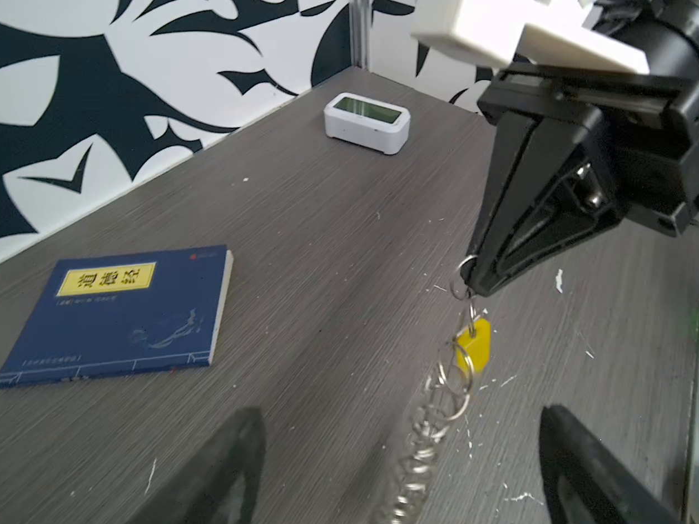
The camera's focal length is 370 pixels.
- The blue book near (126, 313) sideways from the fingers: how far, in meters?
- Left 0.279 meters.
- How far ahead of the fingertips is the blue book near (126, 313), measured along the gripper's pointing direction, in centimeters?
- 24.7 centimeters.
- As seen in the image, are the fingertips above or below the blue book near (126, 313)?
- Below.
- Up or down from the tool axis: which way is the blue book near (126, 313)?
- Down.
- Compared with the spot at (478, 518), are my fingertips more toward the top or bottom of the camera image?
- Top.
